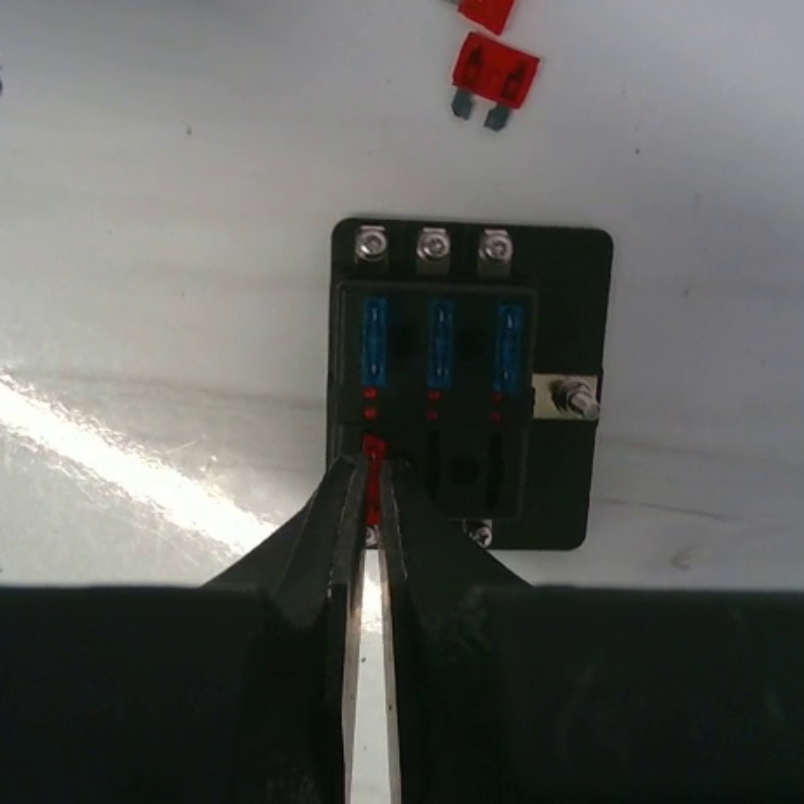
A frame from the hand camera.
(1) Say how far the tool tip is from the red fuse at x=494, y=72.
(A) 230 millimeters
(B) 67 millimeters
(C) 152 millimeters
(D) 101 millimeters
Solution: (D)
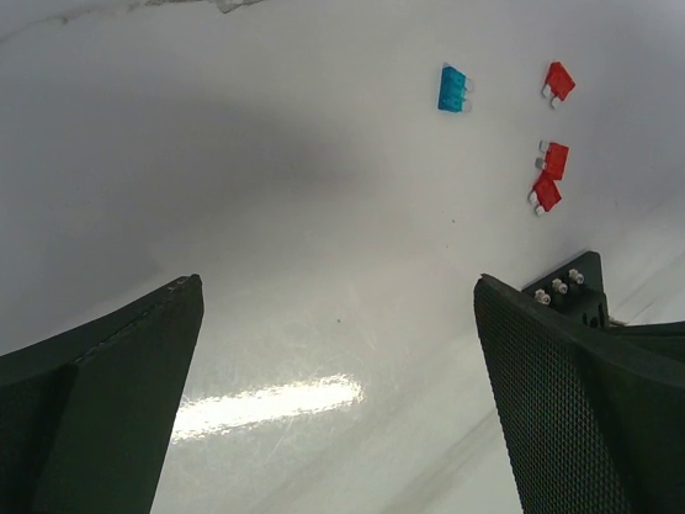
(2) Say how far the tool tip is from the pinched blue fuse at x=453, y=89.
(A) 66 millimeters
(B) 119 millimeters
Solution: (B)
